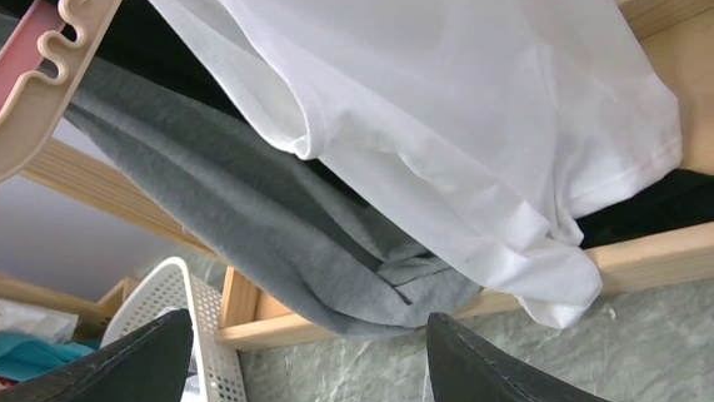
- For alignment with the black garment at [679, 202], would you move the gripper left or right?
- right
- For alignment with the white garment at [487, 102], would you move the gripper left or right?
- right
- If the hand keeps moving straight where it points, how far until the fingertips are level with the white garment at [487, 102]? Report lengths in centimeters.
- about 16.1 centimeters
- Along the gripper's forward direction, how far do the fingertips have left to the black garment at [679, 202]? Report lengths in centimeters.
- about 16.8 centimeters
